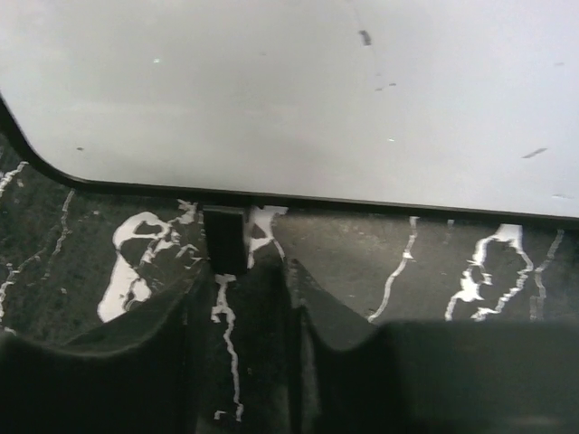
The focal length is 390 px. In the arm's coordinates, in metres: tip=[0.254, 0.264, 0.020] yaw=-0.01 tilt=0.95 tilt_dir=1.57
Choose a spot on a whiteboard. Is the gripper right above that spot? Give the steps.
Whiteboard: pixel (464, 104)
Where the gripper would land: (246, 267)
Error right in the picture ≈ 0.059 m
Error up in the picture ≈ 0.044 m
Picture right, in the arm's axes = (cos(yaw), sin(yaw)) = (cos(-0.01), sin(-0.01)) = (1.000, -0.010)
Picture up, in the arm's axes = (-sin(yaw), cos(yaw)) = (0.010, 1.000)
Move = error right × picture right + error up × picture up = 0.059 × (1.000, -0.010) + 0.044 × (0.010, 1.000) = (0.059, 0.043) m
New position = tip + move = (0.254, 0.264) + (0.059, 0.043) = (0.313, 0.307) m
Length of the move = √(0.059² + 0.043²) = 0.073 m
Lined up (within 0.02 m)? 0.073 ≥ 0.02, so no
